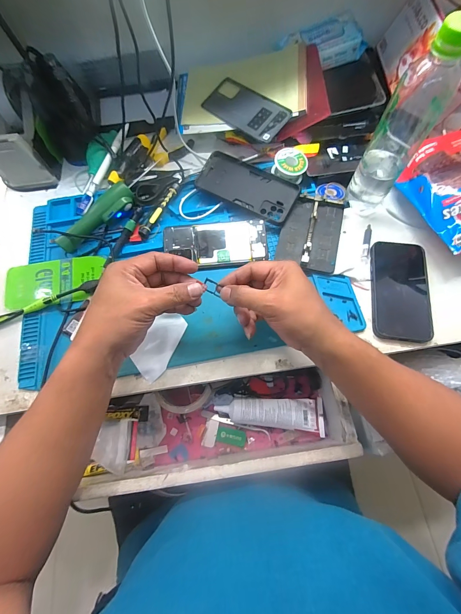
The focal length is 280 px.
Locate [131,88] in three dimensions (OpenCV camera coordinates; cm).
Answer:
(-20.1, -44.2, 56.1)

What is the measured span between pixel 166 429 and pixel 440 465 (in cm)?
35.5

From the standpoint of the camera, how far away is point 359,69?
524mm

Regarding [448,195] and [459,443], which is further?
[448,195]

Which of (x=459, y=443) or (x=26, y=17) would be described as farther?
(x=26, y=17)

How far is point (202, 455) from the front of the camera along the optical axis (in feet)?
1.399

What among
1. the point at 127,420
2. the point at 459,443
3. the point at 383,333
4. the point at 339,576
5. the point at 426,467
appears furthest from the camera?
the point at 127,420

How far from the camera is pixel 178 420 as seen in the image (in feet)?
1.463

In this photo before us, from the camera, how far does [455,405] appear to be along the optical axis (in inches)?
10.87

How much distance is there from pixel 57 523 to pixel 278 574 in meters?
0.227

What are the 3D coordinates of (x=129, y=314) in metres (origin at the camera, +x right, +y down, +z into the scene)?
(-0.101, 0.008, 0.278)

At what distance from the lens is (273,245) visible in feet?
1.439

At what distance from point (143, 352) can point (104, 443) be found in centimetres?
14.9

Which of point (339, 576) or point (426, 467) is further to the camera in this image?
point (426, 467)

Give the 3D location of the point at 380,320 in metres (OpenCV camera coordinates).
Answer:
(0.203, 0.019, 0.376)

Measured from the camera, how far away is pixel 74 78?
52.0 cm

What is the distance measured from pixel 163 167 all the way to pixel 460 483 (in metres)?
0.599

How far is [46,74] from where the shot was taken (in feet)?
1.359

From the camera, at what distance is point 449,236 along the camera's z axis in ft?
1.277

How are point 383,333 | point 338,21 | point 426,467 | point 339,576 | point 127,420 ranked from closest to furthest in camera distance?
point 339,576
point 426,467
point 383,333
point 127,420
point 338,21

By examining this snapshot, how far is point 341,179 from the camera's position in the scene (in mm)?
466

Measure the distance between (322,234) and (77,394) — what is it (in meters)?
0.384

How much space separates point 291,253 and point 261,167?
0.571 ft
